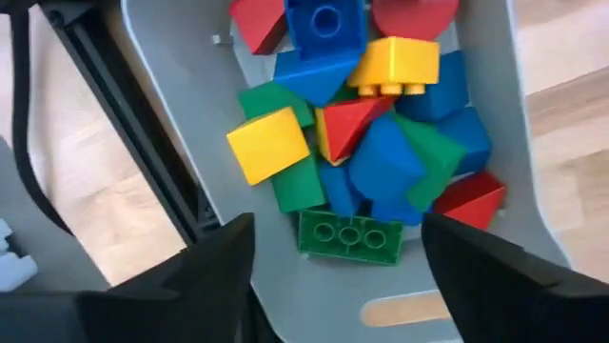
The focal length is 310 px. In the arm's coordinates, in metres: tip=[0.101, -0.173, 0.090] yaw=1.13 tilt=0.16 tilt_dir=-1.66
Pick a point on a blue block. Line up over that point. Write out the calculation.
Blue block: pixel (385, 167)
Spot straight below the gripper: (344, 164)
Gap right in the image ≈ 0.021 m
Gap up in the image ≈ 0.004 m
Image right, in the arm's axes = (cos(yaw), sin(yaw)) = (cos(1.13), sin(1.13)) = (0.427, 0.904)
Image up, in the arm's axes = (-sin(yaw), cos(yaw)) = (-0.904, 0.427)
Move = gap right * image right + gap up * image up = 0.021 * (0.427, 0.904) + 0.004 * (-0.904, 0.427) = (0.005, 0.021) m
New position = tip + move = (0.101, -0.173) + (0.005, 0.021) = (0.106, -0.152) m
Distance to move = sqrt(0.005^2 + 0.021^2) = 0.022 m
Lined up already (within 0.02 m)? 0.022 >= 0.02, so no
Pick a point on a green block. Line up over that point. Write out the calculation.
Green block: pixel (358, 238)
Spot straight below the gripper: (344, 164)
Gap right in the image ≈ 0.011 m
Gap up in the image ≈ -0.049 m
Image right, in the arm's axes = (cos(yaw), sin(yaw)) = (cos(1.13), sin(1.13)) = (0.427, 0.904)
Image up, in the arm's axes = (-sin(yaw), cos(yaw)) = (-0.904, 0.427)
Move = gap right * image right + gap up * image up = 0.011 * (0.427, 0.904) + (-0.049) * (-0.904, 0.427) = (0.049, -0.011) m
New position = tip + move = (0.101, -0.173) + (0.049, -0.011) = (0.150, -0.184) m
Distance to move = sqrt(0.049^2 + (-0.011)^2) = 0.050 m
Lined up already (within 0.02 m)? 0.050 >= 0.02, so no
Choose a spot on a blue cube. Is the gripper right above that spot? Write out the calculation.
Blue cube: pixel (460, 127)
Spot straight below the gripper: (344, 164)
Gap right in the image ≈ 0.064 m
Gap up in the image ≈ 0.017 m
Image right, in the arm's axes = (cos(yaw), sin(yaw)) = (cos(1.13), sin(1.13)) = (0.427, 0.904)
Image up, in the arm's axes = (-sin(yaw), cos(yaw)) = (-0.904, 0.427)
Move = gap right * image right + gap up * image up = 0.064 * (0.427, 0.904) + 0.017 * (-0.904, 0.427) = (0.012, 0.065) m
New position = tip + move = (0.101, -0.173) + (0.012, 0.065) = (0.113, -0.108) m
Distance to move = sqrt(0.012^2 + 0.065^2) = 0.066 m
Lined up (within 0.02 m)? 0.066 >= 0.02, so no
